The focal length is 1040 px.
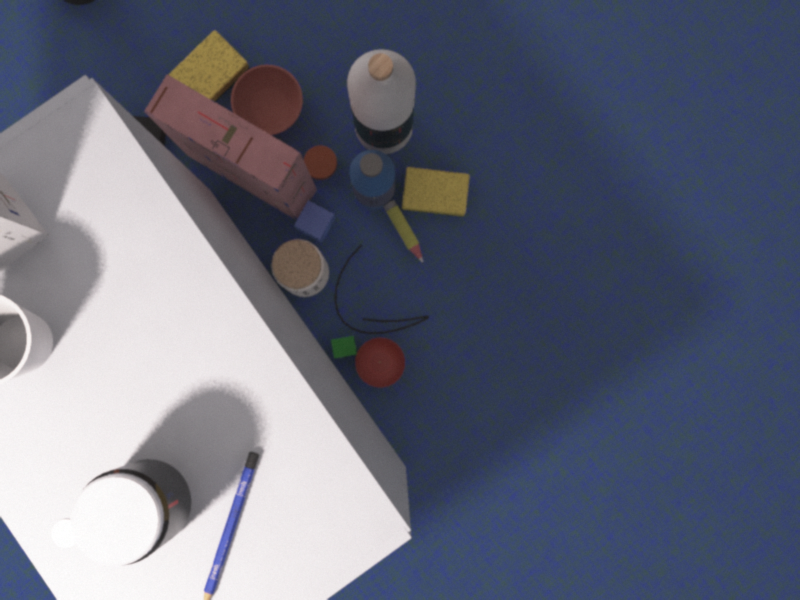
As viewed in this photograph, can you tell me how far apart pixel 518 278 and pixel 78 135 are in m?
0.772

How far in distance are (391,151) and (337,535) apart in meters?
0.760

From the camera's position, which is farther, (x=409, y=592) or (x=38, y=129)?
(x=409, y=592)

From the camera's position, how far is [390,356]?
148.3 cm

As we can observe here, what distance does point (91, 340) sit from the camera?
945 millimetres

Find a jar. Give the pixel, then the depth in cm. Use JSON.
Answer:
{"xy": [130, 512], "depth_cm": 82.0}

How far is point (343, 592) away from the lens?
5.000 ft

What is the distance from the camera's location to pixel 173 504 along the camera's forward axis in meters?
0.859

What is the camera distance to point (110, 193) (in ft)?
3.129

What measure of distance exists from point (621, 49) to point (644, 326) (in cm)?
42.2

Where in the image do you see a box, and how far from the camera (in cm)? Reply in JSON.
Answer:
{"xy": [232, 147], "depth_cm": 129.2}

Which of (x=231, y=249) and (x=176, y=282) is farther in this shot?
(x=231, y=249)

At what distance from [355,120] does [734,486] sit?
0.770 meters

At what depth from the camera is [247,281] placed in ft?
3.533

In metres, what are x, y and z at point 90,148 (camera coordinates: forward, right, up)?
(0.956, -0.285, 0.139)

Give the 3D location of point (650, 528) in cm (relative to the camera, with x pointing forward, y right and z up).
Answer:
(153.1, 36.9, -33.7)

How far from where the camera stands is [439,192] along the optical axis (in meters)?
1.536

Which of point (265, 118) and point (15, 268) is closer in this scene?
point (15, 268)

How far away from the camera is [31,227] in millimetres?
908
